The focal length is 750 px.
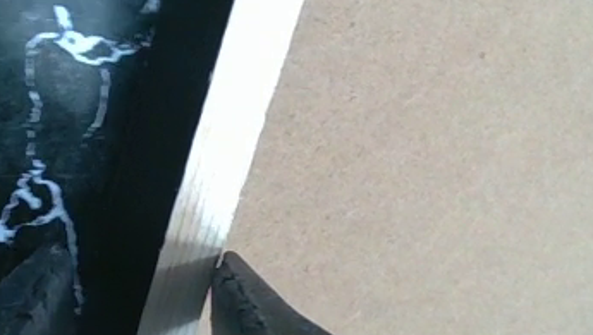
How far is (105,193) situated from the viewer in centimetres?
14.4

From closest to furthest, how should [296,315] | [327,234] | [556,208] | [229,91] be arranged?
1. [296,315]
2. [229,91]
3. [327,234]
4. [556,208]

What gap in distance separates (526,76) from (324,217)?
65mm

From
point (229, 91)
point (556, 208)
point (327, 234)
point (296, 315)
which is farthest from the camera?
point (556, 208)

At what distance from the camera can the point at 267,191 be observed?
162mm

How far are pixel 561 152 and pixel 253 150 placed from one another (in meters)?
0.121

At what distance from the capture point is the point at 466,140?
0.648ft

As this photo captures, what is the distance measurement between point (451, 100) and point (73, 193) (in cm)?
9.4

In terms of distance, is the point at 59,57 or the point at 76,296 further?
the point at 76,296

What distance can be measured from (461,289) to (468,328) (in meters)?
0.022

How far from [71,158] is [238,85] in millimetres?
34

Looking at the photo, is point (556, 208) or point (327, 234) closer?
point (327, 234)

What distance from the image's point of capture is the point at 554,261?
0.262 metres

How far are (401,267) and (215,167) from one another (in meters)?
0.086

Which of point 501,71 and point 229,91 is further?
point 501,71

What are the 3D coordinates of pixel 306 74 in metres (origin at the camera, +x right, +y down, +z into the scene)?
(0.001, -0.019, 0.153)

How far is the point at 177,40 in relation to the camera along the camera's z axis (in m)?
0.132

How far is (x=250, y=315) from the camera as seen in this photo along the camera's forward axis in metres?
0.107

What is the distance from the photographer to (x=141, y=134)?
140 millimetres

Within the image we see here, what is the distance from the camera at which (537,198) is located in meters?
0.234

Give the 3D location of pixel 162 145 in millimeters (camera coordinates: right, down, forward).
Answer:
(-25, -4, 137)

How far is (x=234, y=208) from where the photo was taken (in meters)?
0.144

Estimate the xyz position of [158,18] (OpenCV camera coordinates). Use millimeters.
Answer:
(-25, -27, 134)
